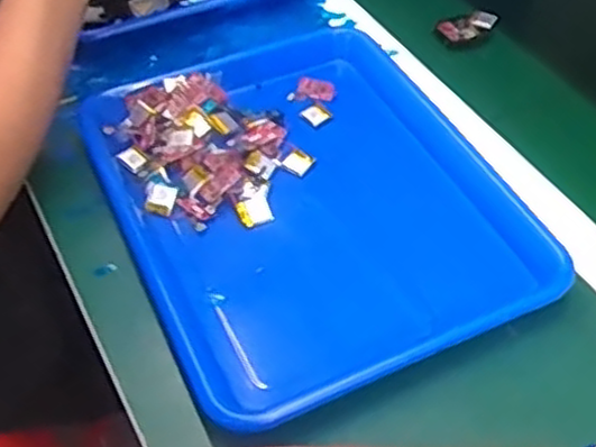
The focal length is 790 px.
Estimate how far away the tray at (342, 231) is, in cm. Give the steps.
Opposite edges: (189, 389), (548, 230)
Actual span ~ 28.4 cm
Span in the image = sqrt((548 - 189)**2 + (389 - 230)**2) = 393 px
Depth = focal length * actual span / span in the image = 790 * 28.4 / 393 = 57.1 cm
